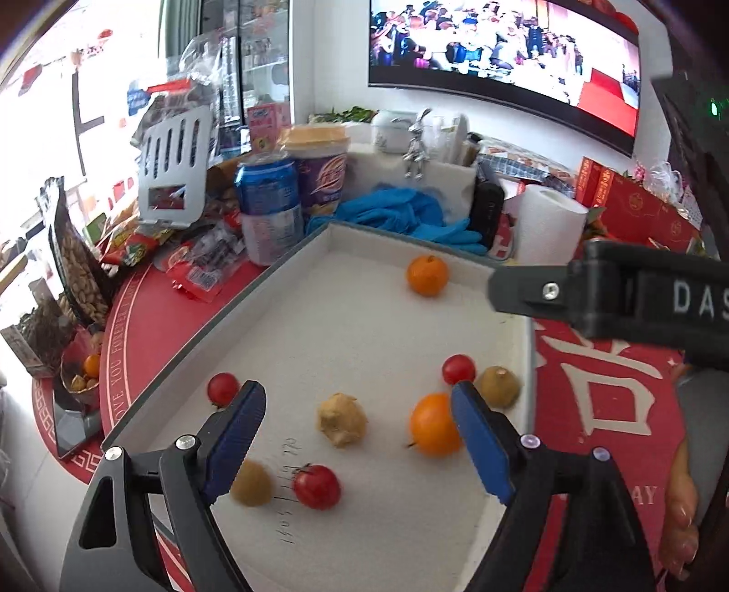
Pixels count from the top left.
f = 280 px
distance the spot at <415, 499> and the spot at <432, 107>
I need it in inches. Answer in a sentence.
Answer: The vector from the spot at <415, 499> to the spot at <432, 107> has a length of 78.0 inches.
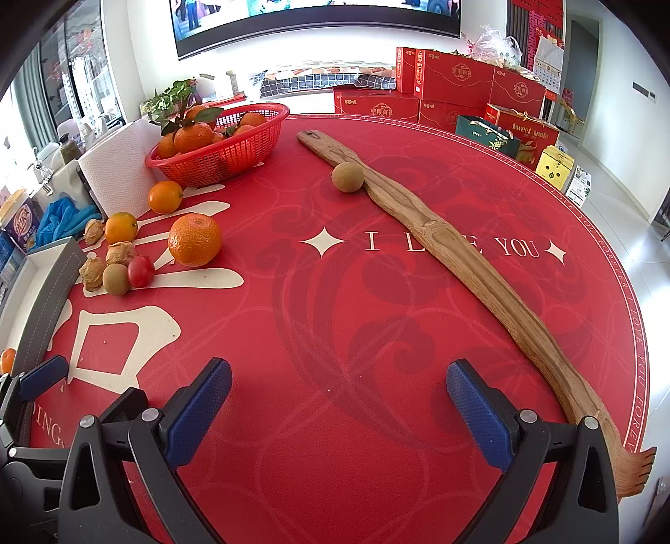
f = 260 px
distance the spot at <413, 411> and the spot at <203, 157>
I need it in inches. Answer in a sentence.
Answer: The vector from the spot at <413, 411> to the spot at <203, 157> has a length of 9.4 inches.
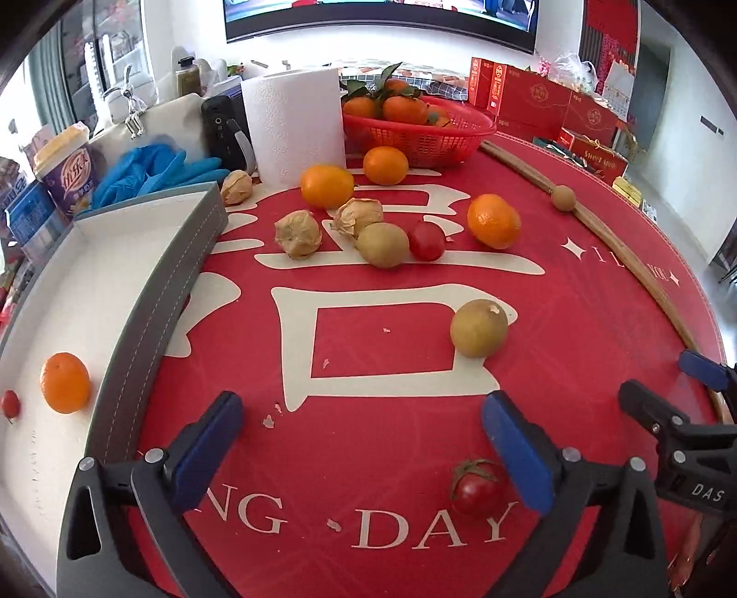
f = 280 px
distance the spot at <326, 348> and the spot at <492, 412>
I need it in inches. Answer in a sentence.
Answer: The vector from the spot at <326, 348> to the spot at <492, 412> has a length of 3.0 inches.
